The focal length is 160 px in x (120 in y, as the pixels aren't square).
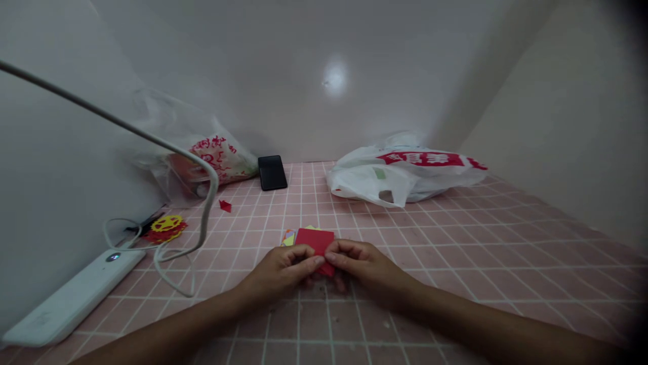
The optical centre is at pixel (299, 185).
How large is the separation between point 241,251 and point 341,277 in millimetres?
191

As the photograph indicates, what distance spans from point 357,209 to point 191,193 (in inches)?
16.71

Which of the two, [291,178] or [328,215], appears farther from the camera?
[291,178]

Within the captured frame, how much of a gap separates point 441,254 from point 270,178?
439mm

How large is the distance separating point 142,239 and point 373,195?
1.643ft

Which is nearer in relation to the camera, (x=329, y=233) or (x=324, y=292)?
(x=324, y=292)

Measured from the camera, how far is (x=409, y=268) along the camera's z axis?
0.835ft

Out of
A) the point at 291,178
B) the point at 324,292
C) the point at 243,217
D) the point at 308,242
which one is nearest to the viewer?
the point at 324,292

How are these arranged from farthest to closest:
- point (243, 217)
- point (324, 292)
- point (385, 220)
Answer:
point (243, 217) > point (385, 220) > point (324, 292)

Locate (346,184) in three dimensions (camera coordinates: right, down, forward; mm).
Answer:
(95, -3, 317)

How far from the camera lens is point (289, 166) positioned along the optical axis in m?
0.591

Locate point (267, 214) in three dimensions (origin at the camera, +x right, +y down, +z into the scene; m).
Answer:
(-0.078, 0.094, 0.384)

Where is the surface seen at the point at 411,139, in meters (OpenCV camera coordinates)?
(0.358, -0.197, 0.502)

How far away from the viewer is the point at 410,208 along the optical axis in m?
0.365

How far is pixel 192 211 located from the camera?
0.424m

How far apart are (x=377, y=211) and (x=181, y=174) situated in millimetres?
492

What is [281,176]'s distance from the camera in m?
0.489

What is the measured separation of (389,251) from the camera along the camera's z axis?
28.1cm

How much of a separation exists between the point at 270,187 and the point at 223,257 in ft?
0.830

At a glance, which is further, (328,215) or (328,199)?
(328,199)

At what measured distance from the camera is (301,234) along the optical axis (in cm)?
32.0

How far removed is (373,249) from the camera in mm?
221

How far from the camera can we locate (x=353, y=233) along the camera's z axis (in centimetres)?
31.9
